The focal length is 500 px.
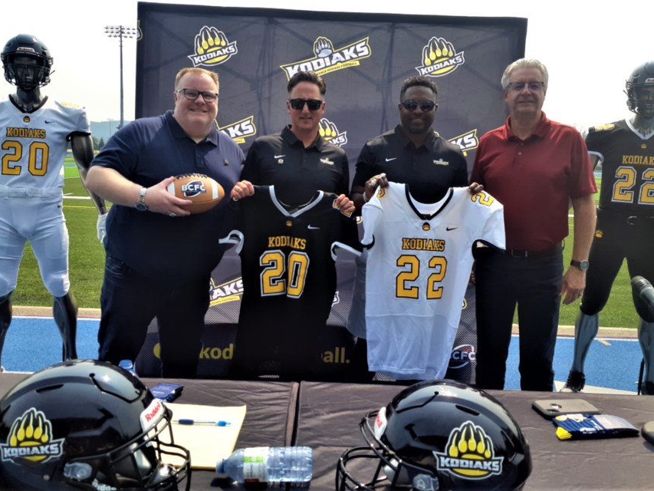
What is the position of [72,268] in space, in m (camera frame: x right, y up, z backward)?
(-4.14, -0.38, -8.18)

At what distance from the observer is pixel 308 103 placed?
8.97 ft

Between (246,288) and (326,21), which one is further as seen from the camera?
(326,21)

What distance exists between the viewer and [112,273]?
103 inches

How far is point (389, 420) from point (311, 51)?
322 cm

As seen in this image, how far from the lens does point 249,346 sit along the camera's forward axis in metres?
2.96

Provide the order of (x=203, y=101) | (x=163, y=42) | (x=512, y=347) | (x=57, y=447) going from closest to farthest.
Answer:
(x=57, y=447) → (x=203, y=101) → (x=163, y=42) → (x=512, y=347)

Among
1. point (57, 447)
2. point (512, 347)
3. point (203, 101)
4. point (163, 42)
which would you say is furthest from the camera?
point (512, 347)

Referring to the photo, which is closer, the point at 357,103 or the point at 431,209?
the point at 431,209

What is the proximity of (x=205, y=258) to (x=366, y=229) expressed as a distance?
2.86 ft

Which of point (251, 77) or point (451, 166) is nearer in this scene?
point (451, 166)

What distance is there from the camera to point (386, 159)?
291cm

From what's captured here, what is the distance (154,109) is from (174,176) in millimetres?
1531

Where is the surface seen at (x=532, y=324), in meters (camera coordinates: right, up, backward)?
(1.17, -0.45, -2.86)

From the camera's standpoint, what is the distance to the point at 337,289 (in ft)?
12.9

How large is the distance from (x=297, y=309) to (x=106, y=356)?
3.47 feet

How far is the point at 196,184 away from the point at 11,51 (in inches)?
76.6

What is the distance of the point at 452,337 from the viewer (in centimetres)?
289

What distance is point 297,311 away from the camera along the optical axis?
2911 mm

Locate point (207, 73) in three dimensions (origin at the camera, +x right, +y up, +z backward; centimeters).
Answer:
(-61, 88, -258)

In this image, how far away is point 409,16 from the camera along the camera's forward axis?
3737mm

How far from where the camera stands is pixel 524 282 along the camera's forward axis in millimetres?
2792

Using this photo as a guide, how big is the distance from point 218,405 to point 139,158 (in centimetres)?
139
